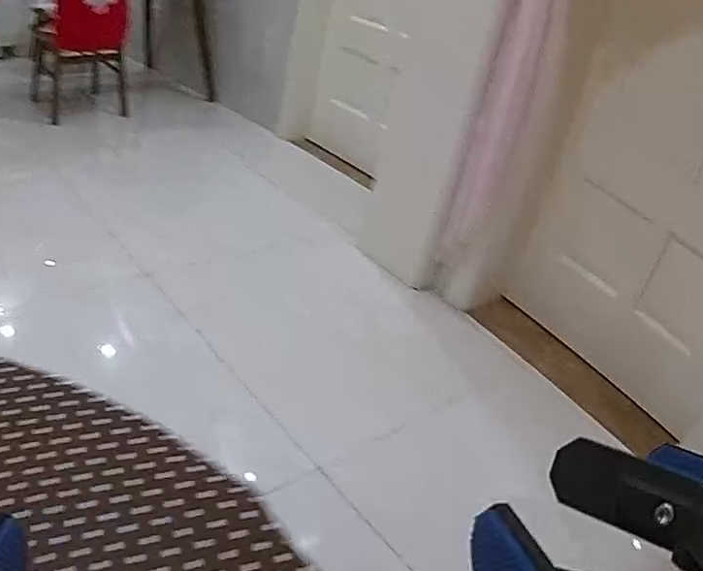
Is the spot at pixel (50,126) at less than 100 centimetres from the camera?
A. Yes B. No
B
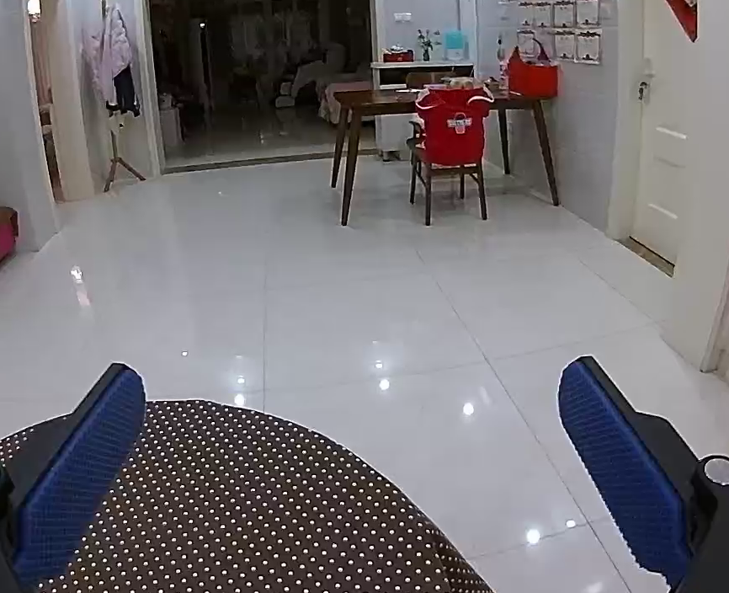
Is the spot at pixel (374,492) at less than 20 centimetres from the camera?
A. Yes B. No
B
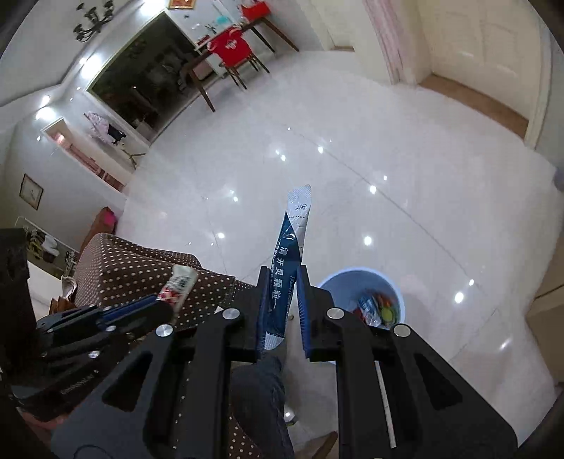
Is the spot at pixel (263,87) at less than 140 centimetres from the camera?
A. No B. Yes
A
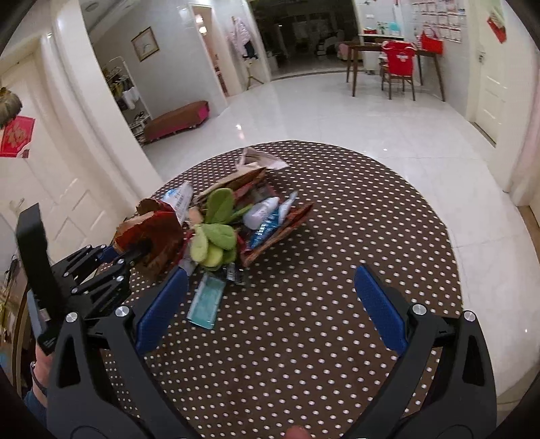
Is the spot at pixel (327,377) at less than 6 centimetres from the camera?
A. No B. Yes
A
